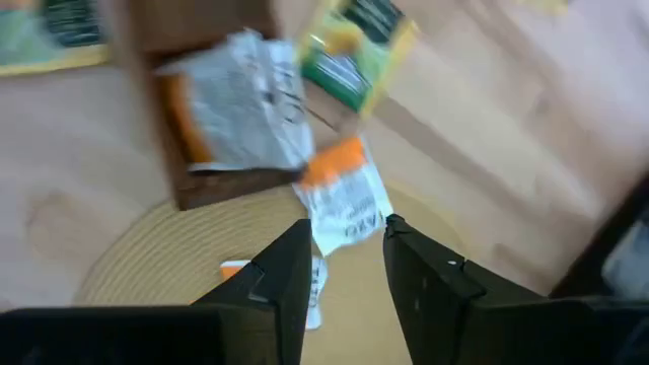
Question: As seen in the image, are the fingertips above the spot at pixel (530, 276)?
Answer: yes

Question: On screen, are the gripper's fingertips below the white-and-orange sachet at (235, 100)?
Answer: yes

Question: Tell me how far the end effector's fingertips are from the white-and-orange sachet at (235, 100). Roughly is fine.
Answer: about 0.10 metres

